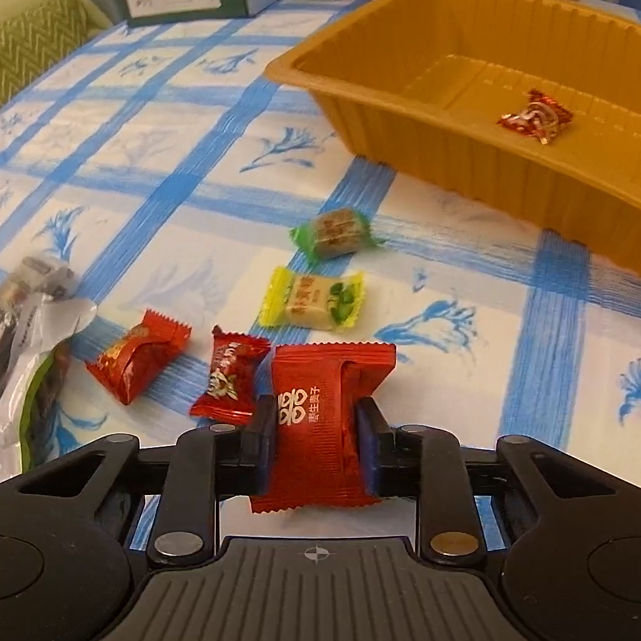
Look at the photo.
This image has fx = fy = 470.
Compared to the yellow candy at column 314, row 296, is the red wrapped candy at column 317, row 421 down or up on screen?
down

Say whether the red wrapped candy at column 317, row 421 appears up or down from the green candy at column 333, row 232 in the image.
down

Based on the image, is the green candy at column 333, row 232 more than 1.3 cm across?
yes

